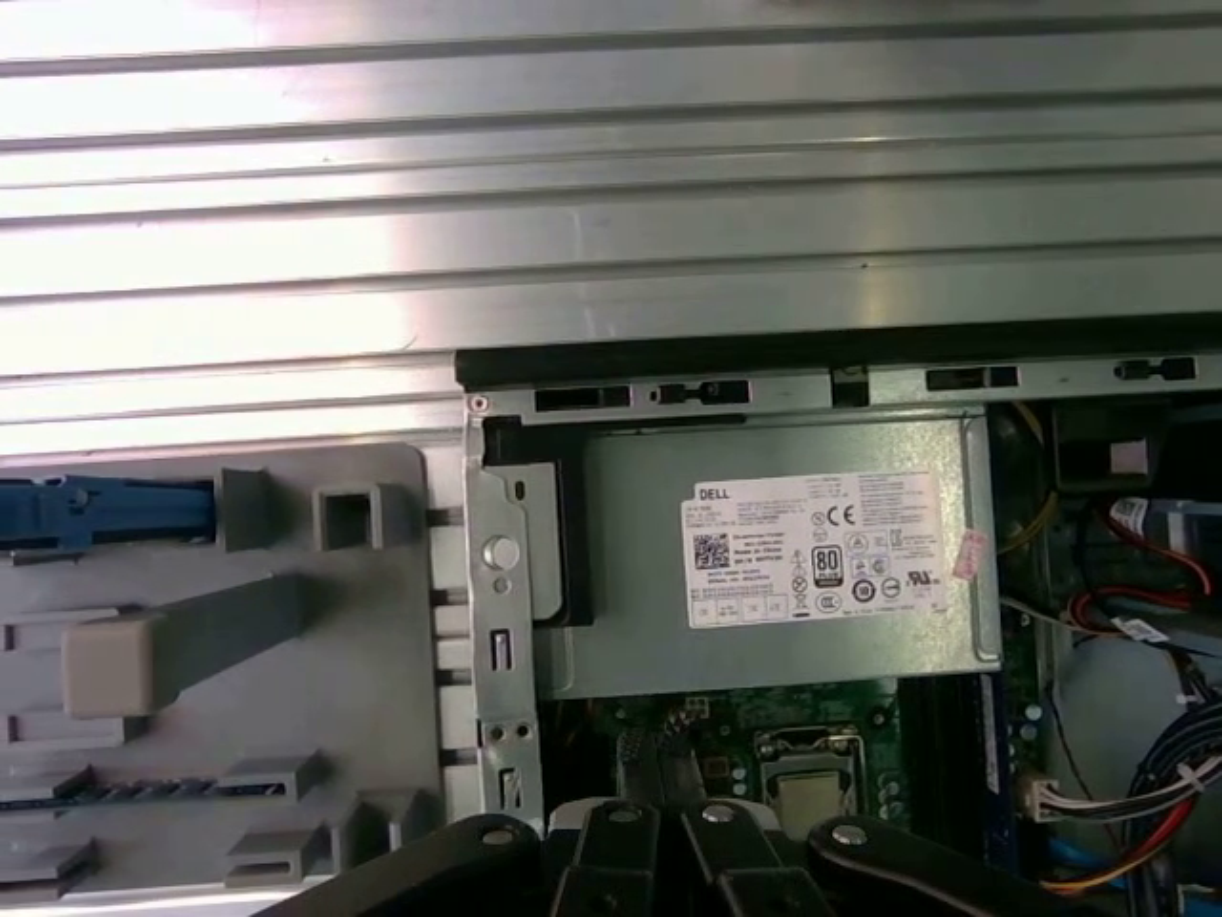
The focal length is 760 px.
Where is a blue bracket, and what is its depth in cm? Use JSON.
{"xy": [69, 514], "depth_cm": 24.2}
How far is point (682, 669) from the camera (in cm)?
22.0
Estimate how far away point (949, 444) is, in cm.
22.3
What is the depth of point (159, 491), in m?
0.30
